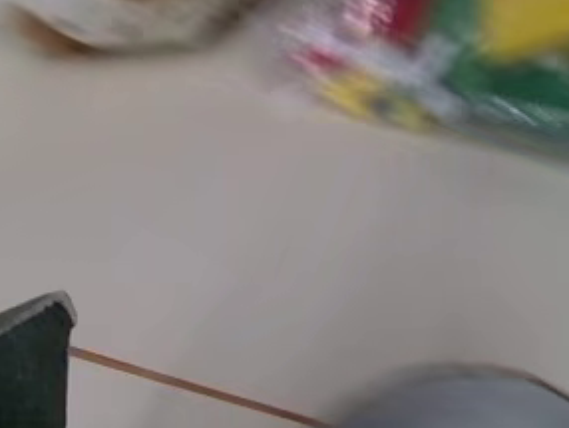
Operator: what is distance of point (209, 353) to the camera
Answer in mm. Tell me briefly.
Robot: Around 207 millimetres.
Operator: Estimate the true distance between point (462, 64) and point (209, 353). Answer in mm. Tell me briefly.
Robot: About 121 millimetres, straight-line.
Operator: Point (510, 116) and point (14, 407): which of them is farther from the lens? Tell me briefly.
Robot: Point (510, 116) is further.
